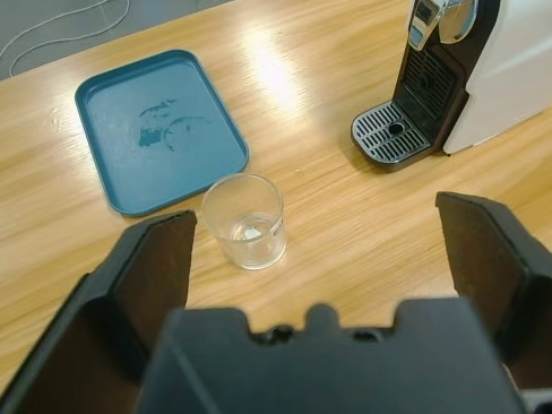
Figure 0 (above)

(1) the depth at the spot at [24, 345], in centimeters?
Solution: approx. 34.7 centimeters
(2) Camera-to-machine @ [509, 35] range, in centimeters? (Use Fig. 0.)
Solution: approx. 26.7 centimeters
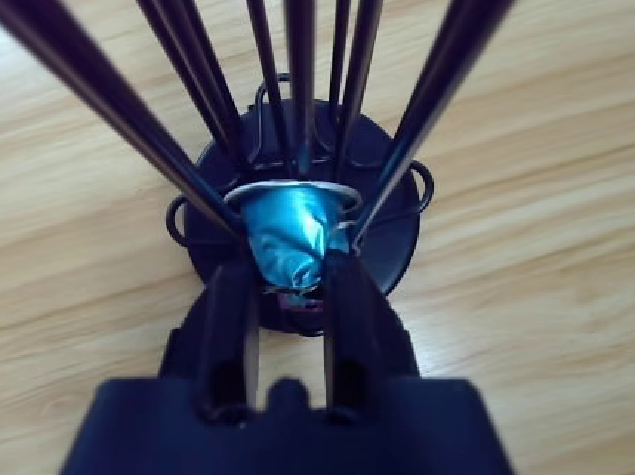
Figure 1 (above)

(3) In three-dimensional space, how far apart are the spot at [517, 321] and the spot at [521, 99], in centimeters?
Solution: approx. 10.7 centimeters
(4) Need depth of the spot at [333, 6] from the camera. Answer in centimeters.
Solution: approx. 23.4 centimeters
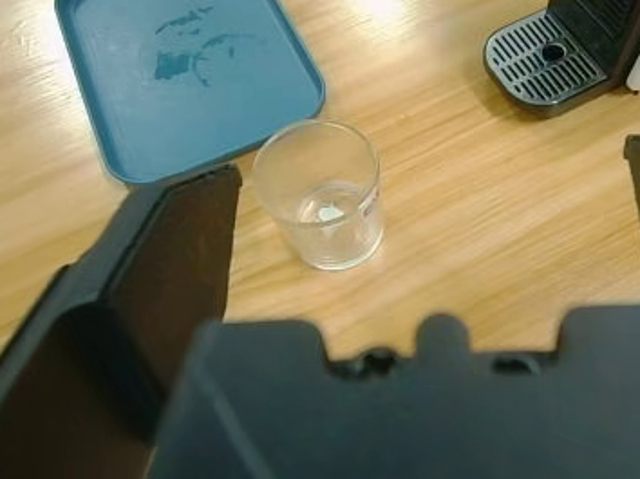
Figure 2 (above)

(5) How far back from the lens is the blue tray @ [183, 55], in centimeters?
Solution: approx. 46.9 centimeters
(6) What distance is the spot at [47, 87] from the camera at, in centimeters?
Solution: approx. 47.8 centimeters
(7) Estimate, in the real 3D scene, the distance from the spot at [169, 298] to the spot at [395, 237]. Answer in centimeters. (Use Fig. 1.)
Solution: approx. 11.1 centimeters
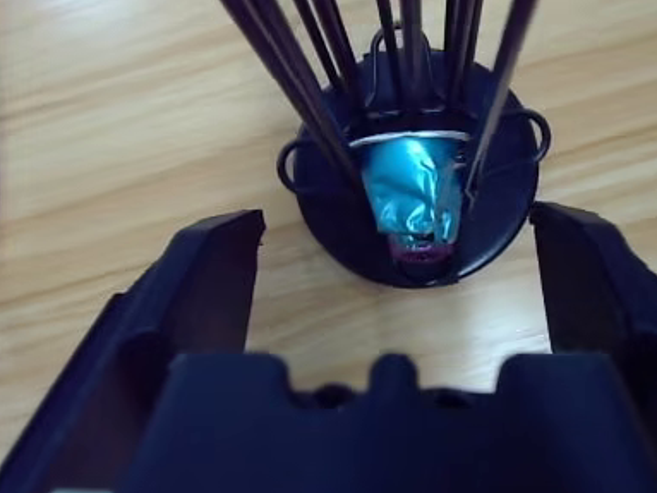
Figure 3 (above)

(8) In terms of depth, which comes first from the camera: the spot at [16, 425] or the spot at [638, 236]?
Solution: the spot at [638, 236]
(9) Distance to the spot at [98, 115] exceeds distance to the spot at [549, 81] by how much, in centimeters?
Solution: approx. 4.1 centimeters
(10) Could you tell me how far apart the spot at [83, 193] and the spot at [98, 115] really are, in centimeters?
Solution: approx. 3.9 centimeters
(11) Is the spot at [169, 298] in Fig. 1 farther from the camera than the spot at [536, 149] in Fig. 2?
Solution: no
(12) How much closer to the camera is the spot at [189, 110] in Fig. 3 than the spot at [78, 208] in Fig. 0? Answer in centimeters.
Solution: 16.1 centimeters
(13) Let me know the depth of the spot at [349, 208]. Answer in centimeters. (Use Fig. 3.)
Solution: approx. 22.6 centimeters
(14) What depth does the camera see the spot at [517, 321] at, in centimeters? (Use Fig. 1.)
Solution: approx. 20.8 centimeters
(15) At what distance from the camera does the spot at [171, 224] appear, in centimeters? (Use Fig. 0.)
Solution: approx. 11.0 centimeters
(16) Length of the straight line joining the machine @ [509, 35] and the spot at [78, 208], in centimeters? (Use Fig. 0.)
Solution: approx. 46.9 centimeters
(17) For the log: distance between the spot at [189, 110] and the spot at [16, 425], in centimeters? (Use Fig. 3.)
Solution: approx. 16.7 centimeters
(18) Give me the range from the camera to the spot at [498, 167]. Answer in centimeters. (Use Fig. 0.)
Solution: approx. 39.4 centimeters
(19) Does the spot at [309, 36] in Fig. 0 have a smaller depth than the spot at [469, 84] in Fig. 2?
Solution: no
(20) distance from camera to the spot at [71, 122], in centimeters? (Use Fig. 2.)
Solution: approx. 46.1 centimeters
